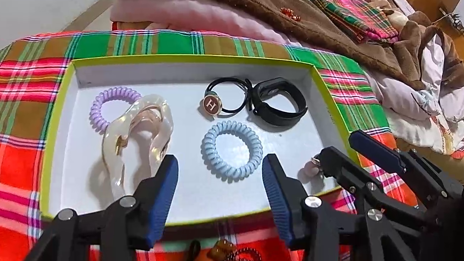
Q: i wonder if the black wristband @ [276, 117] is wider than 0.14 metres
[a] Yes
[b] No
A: [b] No
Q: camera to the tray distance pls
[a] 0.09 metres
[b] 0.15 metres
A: [b] 0.15 metres
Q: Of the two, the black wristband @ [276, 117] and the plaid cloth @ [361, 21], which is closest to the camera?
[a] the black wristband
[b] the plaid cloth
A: [a] the black wristband
